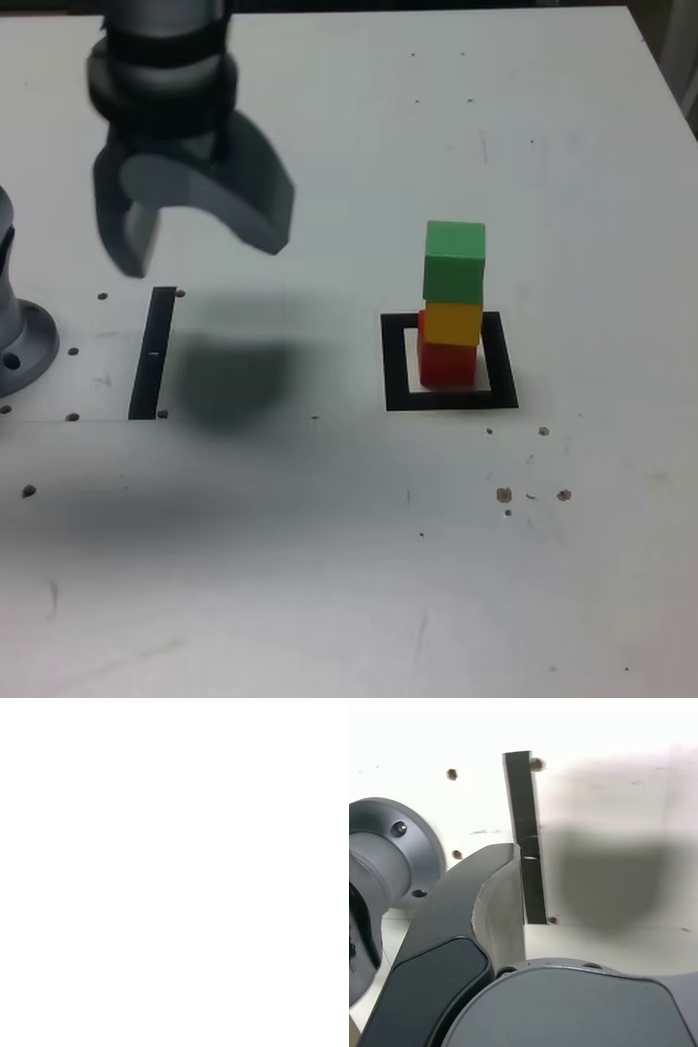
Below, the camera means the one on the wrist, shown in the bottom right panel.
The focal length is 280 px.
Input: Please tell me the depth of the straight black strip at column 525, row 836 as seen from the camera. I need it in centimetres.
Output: 22.5cm
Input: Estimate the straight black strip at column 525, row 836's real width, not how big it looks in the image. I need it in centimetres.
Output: 1.9cm
